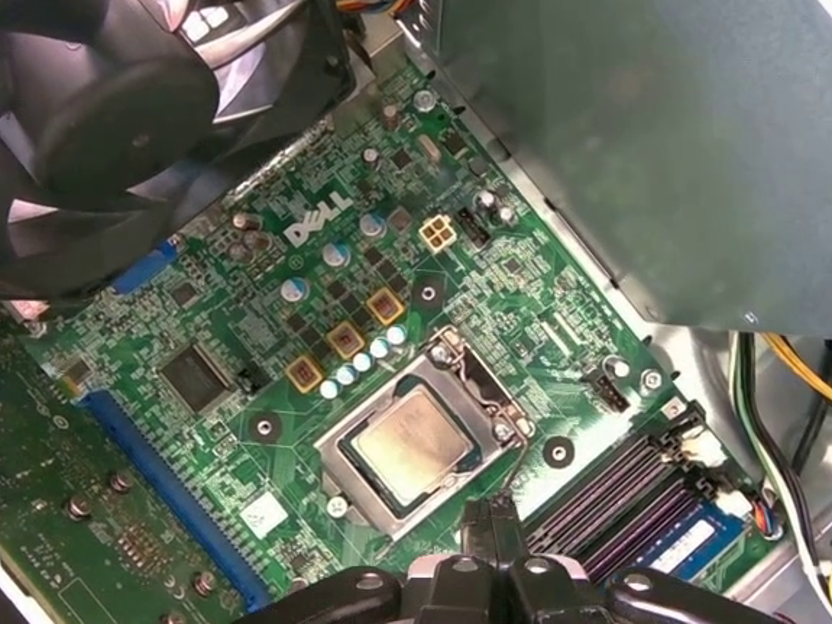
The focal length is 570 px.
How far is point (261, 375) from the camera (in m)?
0.203
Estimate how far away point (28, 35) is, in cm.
8.9
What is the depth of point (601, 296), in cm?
21.3
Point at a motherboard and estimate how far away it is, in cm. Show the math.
Location: (369, 345)
Edges: (230, 581), (594, 281)
Apparent size = √((594 − 230)² + (581 − 281)²) = 472 px
Physical size ≈ 16.3 cm
Distance from the camera = focal length × physical size / apparent size = 570 × 16.3 / 472 = 19.7 cm
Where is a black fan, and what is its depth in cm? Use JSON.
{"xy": [128, 125], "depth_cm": 10.2}
